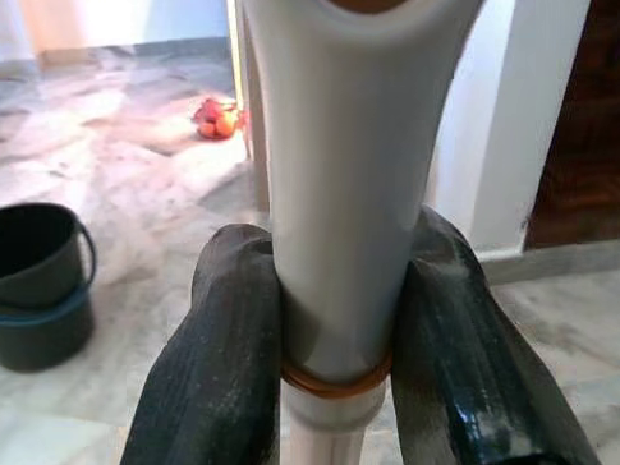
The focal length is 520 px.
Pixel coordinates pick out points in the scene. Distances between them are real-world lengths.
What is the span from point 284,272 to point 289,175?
0.018 m

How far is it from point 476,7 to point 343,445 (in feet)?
0.298

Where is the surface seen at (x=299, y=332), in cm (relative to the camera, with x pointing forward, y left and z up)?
(8.1, 0.2, -1.5)

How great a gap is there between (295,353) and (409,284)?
21mm

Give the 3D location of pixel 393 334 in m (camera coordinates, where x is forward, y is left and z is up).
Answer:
(0.085, -0.013, -0.016)

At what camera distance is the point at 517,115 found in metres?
1.038

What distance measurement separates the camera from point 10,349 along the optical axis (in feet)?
3.345

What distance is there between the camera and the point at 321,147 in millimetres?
62

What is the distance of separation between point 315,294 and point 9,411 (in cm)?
114.2

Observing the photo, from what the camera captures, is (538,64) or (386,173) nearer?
(386,173)

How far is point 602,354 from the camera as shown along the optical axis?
107.4 cm

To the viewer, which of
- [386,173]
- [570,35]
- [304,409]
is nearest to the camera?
[386,173]

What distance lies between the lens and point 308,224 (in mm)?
70

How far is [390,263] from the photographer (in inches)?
2.91

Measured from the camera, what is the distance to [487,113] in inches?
41.06

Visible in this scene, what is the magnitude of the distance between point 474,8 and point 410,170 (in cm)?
2.4

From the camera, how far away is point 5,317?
943 millimetres

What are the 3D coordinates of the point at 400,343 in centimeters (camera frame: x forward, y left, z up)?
(8.2, -1.4, -1.7)

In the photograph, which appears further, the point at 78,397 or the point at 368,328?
the point at 78,397

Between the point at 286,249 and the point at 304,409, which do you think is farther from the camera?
the point at 304,409

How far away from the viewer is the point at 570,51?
0.983 m

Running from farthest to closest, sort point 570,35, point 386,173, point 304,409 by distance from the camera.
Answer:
point 570,35 → point 304,409 → point 386,173
